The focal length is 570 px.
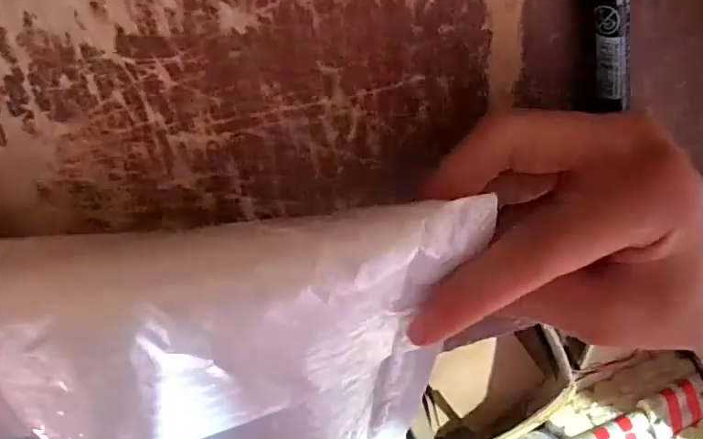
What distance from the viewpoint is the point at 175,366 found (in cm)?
13.8

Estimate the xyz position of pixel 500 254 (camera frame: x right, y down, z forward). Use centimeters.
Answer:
(4.3, 1.1, 15.8)

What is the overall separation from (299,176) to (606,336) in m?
0.11

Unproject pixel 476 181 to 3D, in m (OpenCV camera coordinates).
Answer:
(0.038, -0.011, 0.167)

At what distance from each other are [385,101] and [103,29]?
0.09 metres

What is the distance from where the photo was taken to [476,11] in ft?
0.55

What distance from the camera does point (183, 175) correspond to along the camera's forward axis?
0.18 meters

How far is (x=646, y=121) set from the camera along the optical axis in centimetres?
15.3

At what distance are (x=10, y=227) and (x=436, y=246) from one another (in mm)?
137

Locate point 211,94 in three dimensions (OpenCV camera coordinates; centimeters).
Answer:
(-4.2, -3.8, 16.3)

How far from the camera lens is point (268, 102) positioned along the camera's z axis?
0.17 m

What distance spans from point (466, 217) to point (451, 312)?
0.03 m

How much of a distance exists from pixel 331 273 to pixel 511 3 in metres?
0.10

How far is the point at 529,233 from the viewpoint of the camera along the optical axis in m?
0.16

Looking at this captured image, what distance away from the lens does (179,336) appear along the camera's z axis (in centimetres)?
13.6

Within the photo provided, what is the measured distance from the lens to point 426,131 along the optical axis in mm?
191

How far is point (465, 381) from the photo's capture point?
138.5cm
